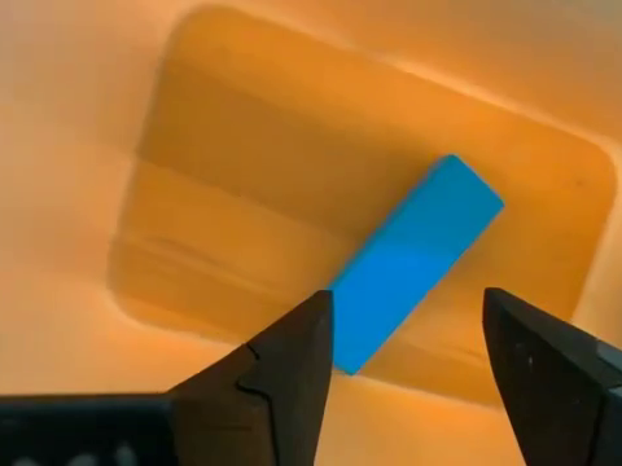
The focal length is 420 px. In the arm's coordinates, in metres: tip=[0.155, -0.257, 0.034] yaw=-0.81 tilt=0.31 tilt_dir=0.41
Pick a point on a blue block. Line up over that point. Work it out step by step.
Blue block: at (411, 259)
Going straight down, the gripper lands at: (396, 283)
Offset right in the image ≈ 0.005 m
Offset up in the image ≈ 0.008 m
Image right, in the arm's axes = (cos(yaw), sin(yaw)) = (cos(-0.81), sin(-0.81)) = (0.689, -0.724)
Image up, in the arm's axes = (-sin(yaw), cos(yaw)) = (0.724, 0.689)
Move = offset right × image right + offset up × image up = 0.005 × (0.689, -0.724) + 0.008 × (0.724, 0.689) = (0.009, 0.002) m
Target = tip + move = (0.155, -0.257) + (0.009, 0.002) = (0.164, -0.255) m
Length of the move = √(0.009² + 0.002²) = 0.009 m
Lined up before the move (within 0.02 m)? 0.009 < 0.02, so yes
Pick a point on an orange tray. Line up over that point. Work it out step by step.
Orange tray: at (210, 154)
Going straight down, the gripper lands at: (396, 283)
Offset right in the image ≈ -0.060 m
Offset up in the image ≈ 0.042 m
Image right, in the arm's axes = (cos(yaw), sin(yaw)) = (cos(-0.81), sin(-0.81)) = (0.689, -0.724)
Image up, in the arm's axes = (-sin(yaw), cos(yaw)) = (0.724, 0.689)
Move = offset right × image right + offset up × image up = -0.060 × (0.689, -0.724) + 0.042 × (0.724, 0.689) = (-0.011, 0.072) m
Target = tip + move = (0.155, -0.257) + (-0.011, 0.072) = (0.144, -0.185) m
Length of the move = √((-0.011)² + 0.072²) = 0.073 m
Lined up before the move (within 0.02 m)? 0.073 ≥ 0.02, so no
